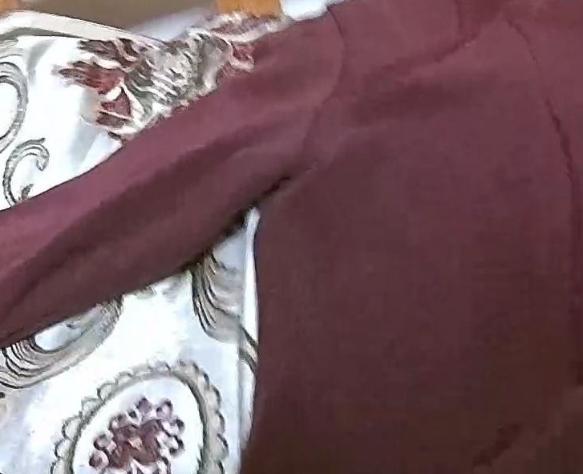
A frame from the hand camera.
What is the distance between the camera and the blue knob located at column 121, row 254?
I can't spot any blue knob.
